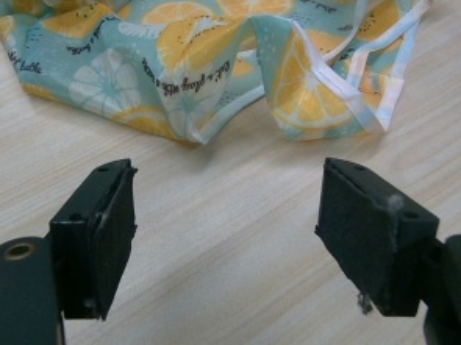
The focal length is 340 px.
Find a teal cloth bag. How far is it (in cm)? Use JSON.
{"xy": [207, 41], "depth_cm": 14.1}
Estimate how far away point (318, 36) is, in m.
0.210
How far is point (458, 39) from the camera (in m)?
0.208
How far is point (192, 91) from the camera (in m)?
0.147
